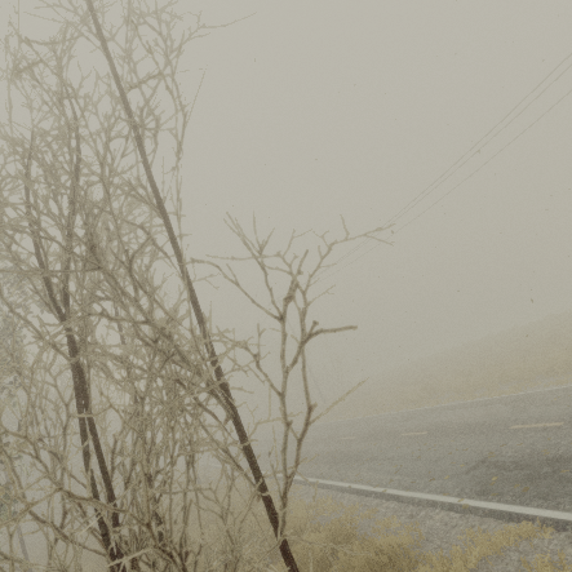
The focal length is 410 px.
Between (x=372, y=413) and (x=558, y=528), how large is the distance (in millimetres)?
18255

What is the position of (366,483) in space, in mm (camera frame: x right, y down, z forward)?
(2313, 5868, 12375)

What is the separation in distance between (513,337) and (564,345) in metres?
11.2

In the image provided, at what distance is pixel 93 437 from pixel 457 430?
12226 mm

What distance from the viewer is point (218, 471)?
28099mm

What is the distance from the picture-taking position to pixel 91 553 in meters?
17.1

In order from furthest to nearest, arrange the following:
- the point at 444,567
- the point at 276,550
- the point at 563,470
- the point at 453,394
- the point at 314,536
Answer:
the point at 453,394 > the point at 276,550 > the point at 314,536 > the point at 563,470 > the point at 444,567

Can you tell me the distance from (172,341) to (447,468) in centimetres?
920

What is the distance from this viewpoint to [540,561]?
604cm

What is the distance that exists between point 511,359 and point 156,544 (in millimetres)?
22834

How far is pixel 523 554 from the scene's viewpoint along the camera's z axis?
6.57 metres

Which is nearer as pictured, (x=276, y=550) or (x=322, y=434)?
(x=276, y=550)

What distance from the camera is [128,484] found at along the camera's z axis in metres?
4.08

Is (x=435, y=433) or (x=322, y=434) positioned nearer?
(x=435, y=433)

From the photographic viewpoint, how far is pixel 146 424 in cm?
307

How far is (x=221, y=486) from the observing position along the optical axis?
2204 cm

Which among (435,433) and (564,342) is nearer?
(435,433)

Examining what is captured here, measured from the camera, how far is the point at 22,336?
33.8 feet

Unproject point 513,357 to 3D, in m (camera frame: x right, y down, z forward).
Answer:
(11.63, 3.72, 22.42)

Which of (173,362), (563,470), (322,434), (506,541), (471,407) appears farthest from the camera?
(322,434)

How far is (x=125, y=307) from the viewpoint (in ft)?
16.1
